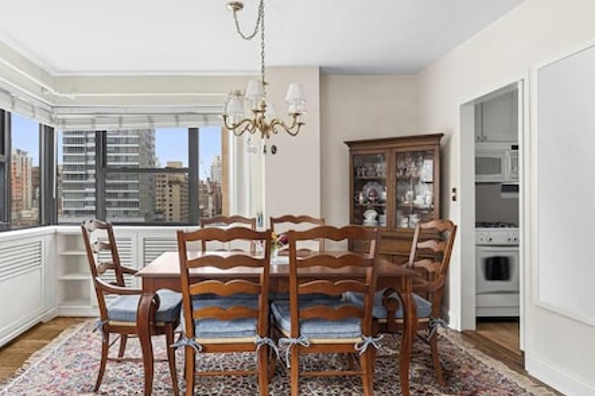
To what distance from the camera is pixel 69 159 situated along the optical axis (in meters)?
4.57

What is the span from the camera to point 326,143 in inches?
188

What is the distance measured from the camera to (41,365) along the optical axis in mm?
2895

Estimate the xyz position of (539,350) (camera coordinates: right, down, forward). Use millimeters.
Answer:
(1584, 1012, 3054)

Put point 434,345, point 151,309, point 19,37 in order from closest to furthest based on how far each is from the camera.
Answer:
point 151,309, point 434,345, point 19,37

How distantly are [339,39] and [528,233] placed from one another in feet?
6.88

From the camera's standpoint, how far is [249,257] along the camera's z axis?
2185 millimetres

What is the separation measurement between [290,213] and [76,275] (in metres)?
2.31

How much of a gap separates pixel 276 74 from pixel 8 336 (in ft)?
11.1

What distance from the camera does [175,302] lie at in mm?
2691

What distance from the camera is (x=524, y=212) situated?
10.5 feet

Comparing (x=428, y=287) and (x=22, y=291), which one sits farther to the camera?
(x=22, y=291)

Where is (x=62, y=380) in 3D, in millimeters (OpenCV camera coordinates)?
(-1528, 1185, 2668)

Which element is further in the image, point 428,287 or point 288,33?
point 288,33

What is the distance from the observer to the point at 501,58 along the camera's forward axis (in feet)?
11.4

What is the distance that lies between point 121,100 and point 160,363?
2.82 m

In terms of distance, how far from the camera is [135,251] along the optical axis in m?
4.28

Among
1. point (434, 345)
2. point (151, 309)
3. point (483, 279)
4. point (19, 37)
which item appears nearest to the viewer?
point (151, 309)

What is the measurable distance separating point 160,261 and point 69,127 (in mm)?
2581

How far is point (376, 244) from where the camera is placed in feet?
7.21

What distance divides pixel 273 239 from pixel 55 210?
9.45 feet

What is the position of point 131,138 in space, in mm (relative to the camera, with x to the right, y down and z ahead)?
(-1871, -673, 4672)

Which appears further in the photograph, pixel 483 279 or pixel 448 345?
pixel 483 279
